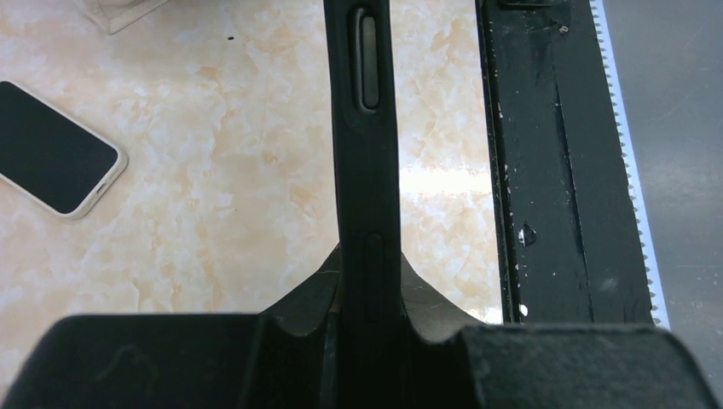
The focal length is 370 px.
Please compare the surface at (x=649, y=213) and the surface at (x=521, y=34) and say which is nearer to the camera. surface at (x=649, y=213)
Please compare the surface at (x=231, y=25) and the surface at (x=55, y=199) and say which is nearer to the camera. surface at (x=55, y=199)
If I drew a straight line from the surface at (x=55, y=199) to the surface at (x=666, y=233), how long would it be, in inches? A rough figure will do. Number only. 21
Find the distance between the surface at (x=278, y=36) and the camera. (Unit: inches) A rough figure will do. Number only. 15
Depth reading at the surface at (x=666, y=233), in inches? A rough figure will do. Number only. 13
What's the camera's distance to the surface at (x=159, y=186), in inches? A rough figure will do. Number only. 13
